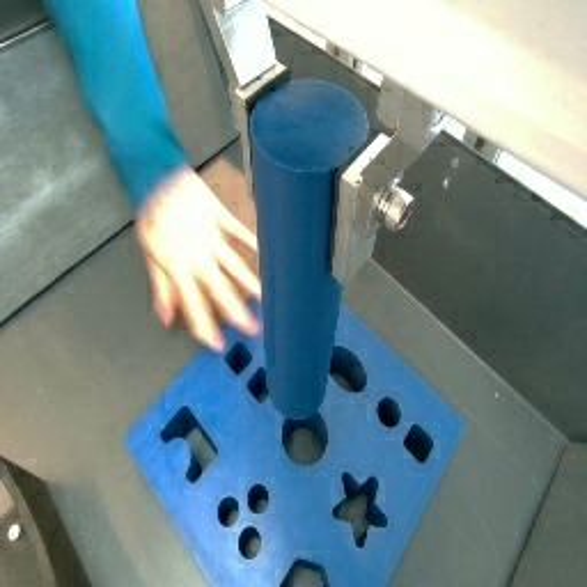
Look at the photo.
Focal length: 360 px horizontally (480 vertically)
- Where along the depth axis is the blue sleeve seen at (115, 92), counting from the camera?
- The distance from the camera to the blue sleeve seen at (115, 92) is 37.3 cm.
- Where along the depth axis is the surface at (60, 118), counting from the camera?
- The distance from the camera to the surface at (60, 118) is 39.1 cm.
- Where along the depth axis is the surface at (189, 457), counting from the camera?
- The distance from the camera to the surface at (189, 457) is 31.9 cm.
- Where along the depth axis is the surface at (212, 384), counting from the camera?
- The distance from the camera to the surface at (212, 384) is 35.0 cm.
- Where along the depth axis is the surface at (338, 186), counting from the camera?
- The distance from the camera to the surface at (338, 186) is 11.5 cm.
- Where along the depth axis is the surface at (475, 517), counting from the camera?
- The distance from the camera to the surface at (475, 517) is 34.4 cm.
